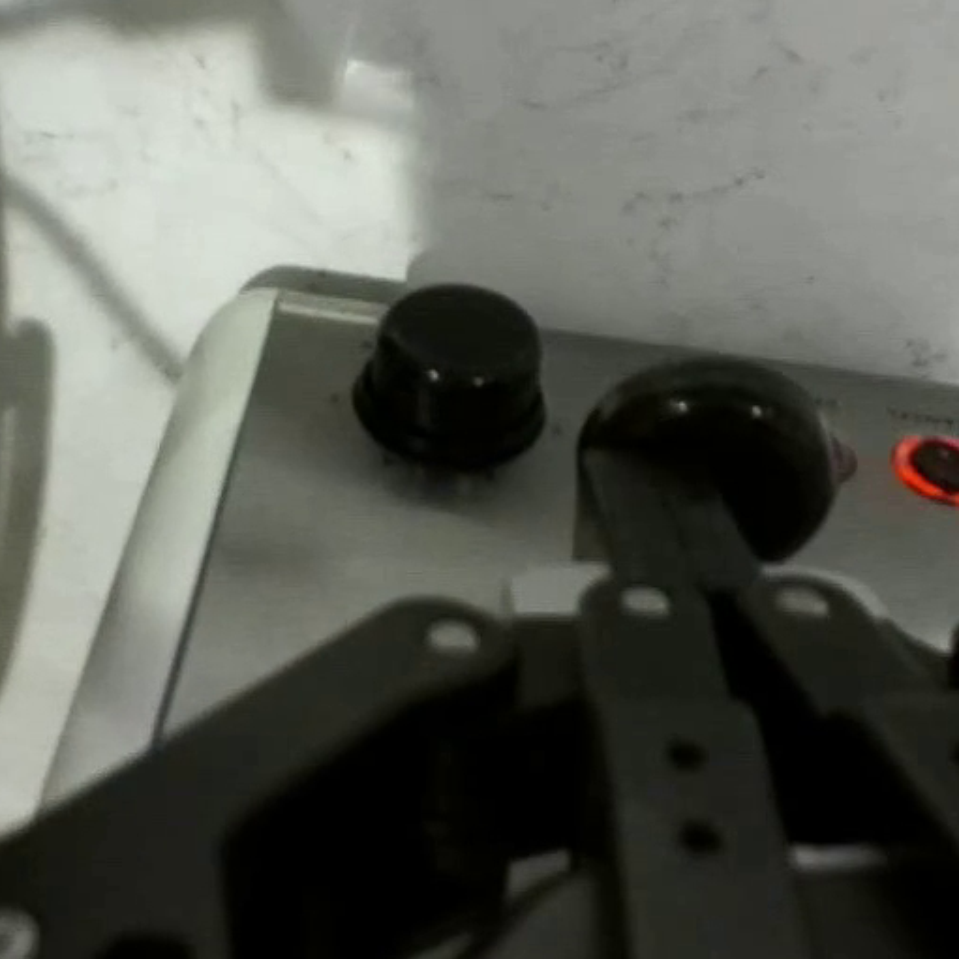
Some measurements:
1. To move the button seen at 946,470 closer to the middle of the picture, which way would it have to go, right or left?
Left
2. If the rounded black lever were mistakenly moved to exactly where the black knob is, would it shift to the right or left?
Left
3. If crop_x is updated from the rounded black lever's center x to the button seen at 946,470's center x, does the crop move toward the right or left?
Right
